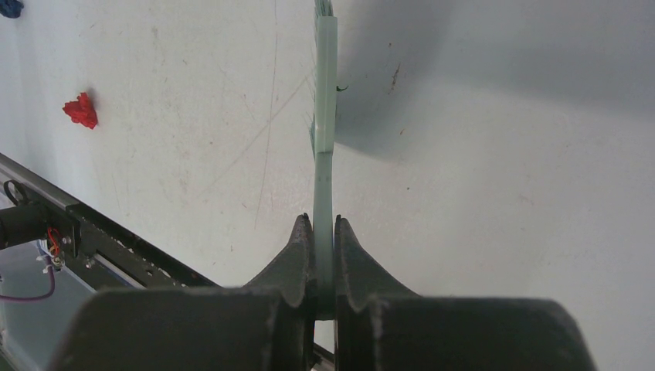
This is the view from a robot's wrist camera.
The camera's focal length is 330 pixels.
Now determine: the spot at column 52, row 21 or the spot at column 486, row 262, which is farther from the camera?
The spot at column 52, row 21
Now determine: the spot at column 149, row 174 or the spot at column 414, row 260, which is farther from the camera?
The spot at column 149, row 174
Now determine: the spot at column 578, row 43 or the spot at column 334, row 14, which is farther from the camera?
The spot at column 334, row 14
